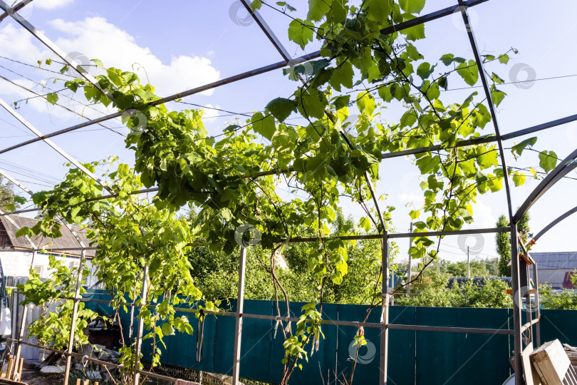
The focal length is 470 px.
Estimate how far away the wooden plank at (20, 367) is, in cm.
670.3
